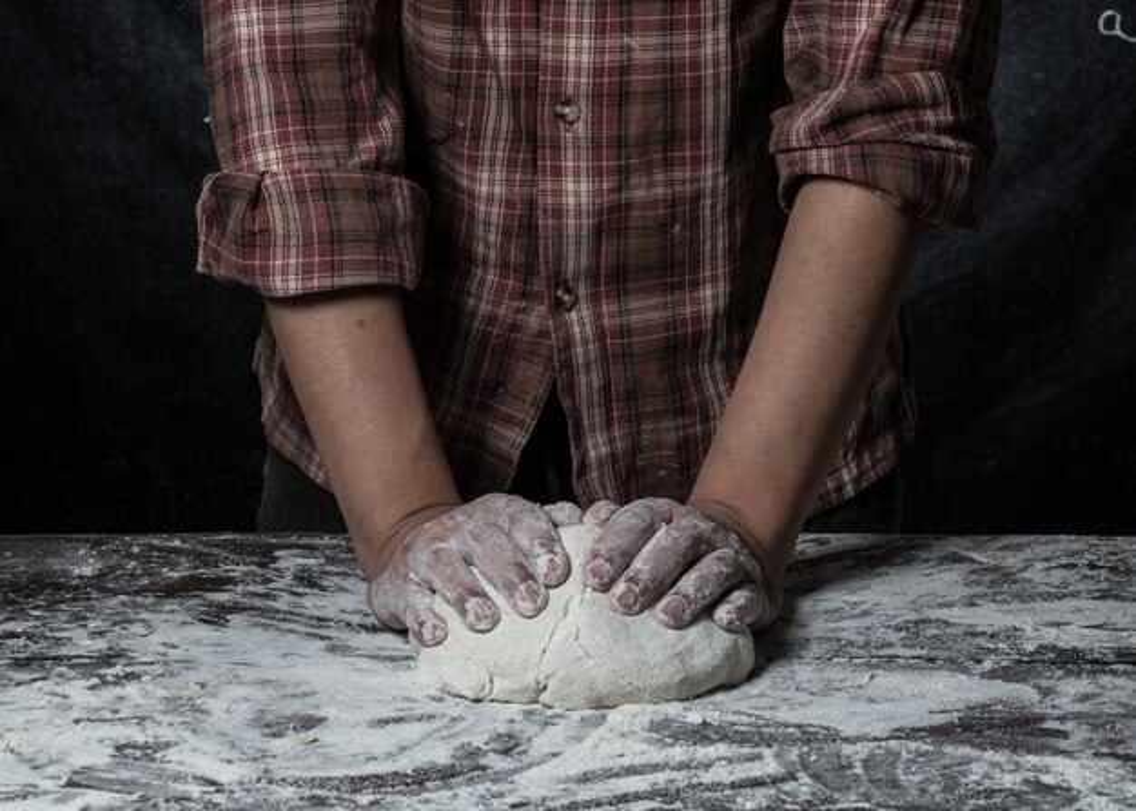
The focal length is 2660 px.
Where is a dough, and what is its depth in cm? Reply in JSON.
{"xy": [581, 650], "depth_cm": 128.1}
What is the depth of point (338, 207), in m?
1.437
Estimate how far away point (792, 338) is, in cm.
142.1
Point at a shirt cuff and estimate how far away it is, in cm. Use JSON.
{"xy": [311, 231], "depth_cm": 143.3}
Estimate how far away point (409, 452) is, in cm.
143.3
